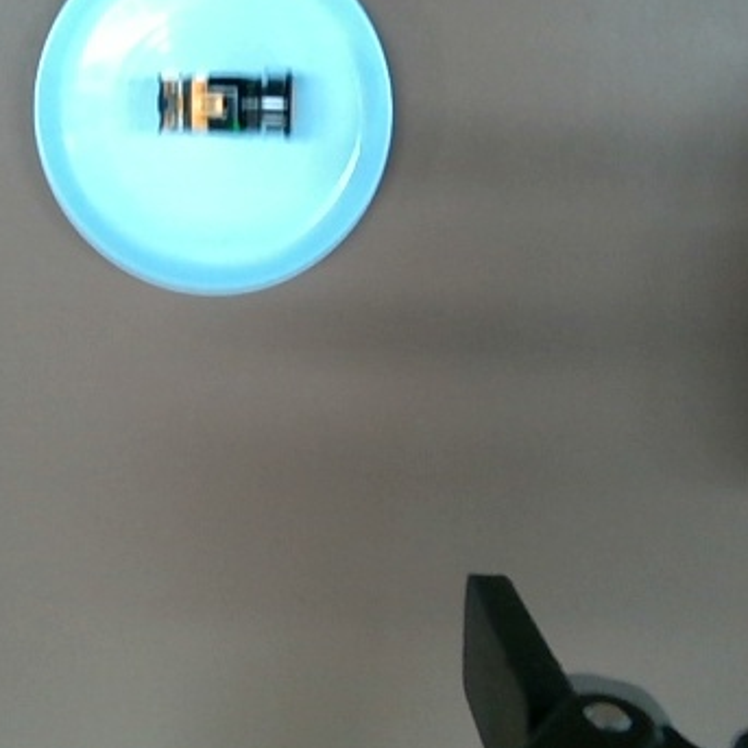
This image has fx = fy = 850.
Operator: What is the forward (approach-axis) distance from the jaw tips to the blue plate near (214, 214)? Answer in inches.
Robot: About 12.2 in.
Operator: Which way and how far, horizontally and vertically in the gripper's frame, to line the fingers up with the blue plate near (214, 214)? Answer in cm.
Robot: Go 2.0 cm left and 8.3 cm up.
